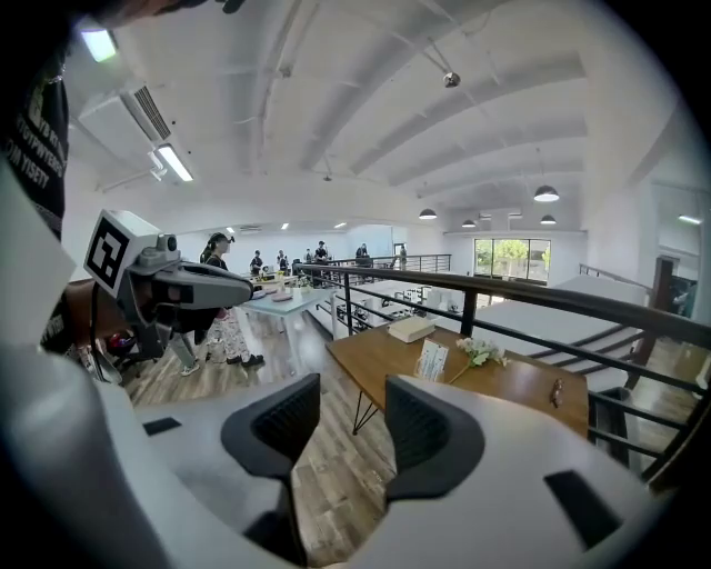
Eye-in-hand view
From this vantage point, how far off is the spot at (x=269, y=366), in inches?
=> 68.4 in.
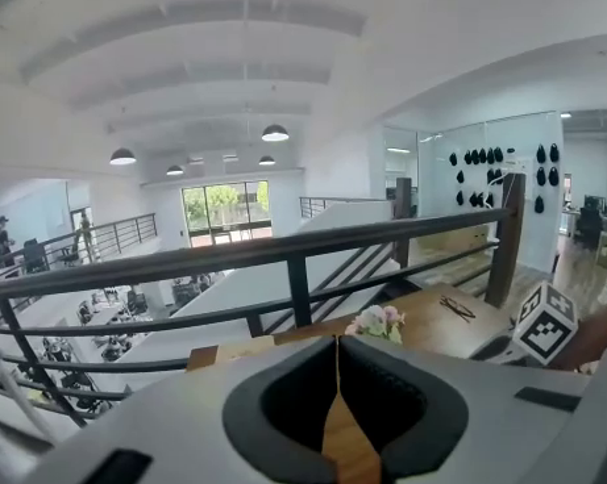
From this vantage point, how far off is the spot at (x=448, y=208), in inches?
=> 135.3 in.
